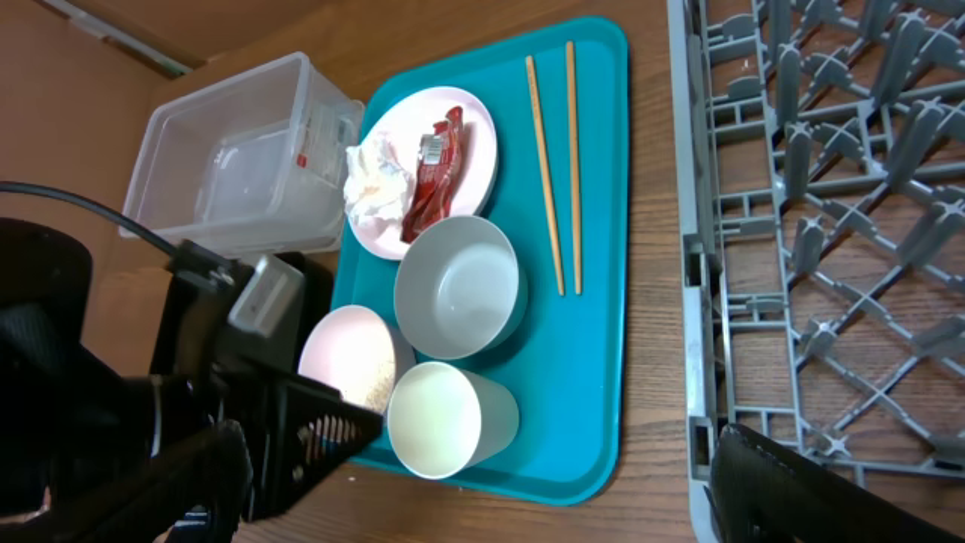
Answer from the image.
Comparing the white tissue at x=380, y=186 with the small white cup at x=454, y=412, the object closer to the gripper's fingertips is the small white cup.
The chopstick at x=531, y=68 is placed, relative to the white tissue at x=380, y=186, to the right in this shot.
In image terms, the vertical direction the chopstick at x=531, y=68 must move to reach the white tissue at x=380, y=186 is down.
